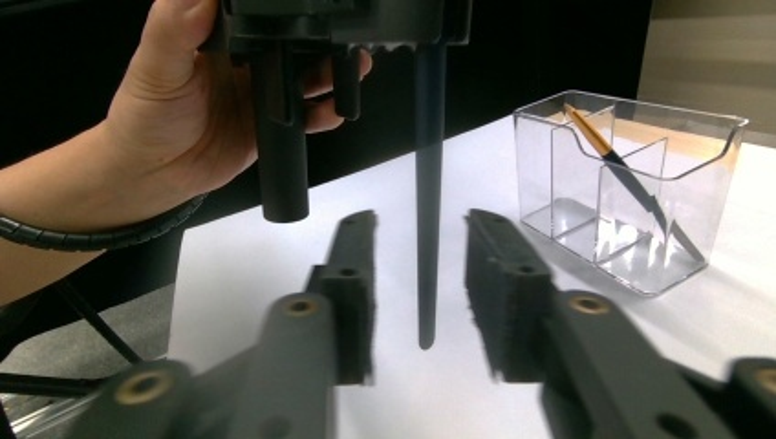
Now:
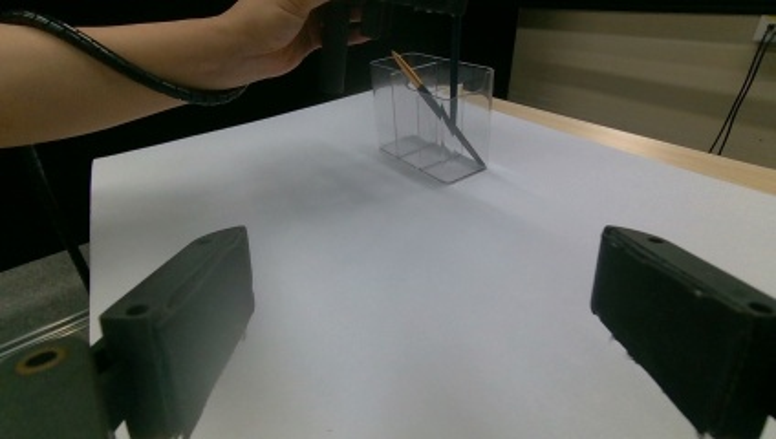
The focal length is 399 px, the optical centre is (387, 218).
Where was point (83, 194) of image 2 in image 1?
hidden
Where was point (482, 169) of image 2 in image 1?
[701, 267]
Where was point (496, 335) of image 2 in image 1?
out of view
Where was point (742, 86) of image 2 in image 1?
out of view
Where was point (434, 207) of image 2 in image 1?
hidden
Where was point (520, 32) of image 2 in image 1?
[654, 25]
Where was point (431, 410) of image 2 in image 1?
out of view
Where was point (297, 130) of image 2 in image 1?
[405, 188]
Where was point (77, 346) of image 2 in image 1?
on the gripper
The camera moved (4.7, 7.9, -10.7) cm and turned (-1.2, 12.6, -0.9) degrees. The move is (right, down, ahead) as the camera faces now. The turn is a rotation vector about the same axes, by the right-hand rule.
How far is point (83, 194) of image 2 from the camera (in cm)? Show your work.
Same point in image 1: hidden, so can't triangulate
Estimated depth ≈ 120.2 cm
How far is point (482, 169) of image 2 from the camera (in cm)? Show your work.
Same point in image 1: (701, 267)
Lens distortion: small
Without the rotation = (701, 267) rotated by (1.2, -12.6, 0.9) degrees = (577, 256)
Disparity in x = 577 - 482 = 95 px
Pixels from centre = 577 - 387 = 190 px
Depth = (focal length · move right - pixels from centre · move ahead) / disparity = (399 · 4.7 - 190 · (-10.7)) / 95 = (1875.3 - (-2033)) / 95 = 3908.3 / 95 = 41.1 cm
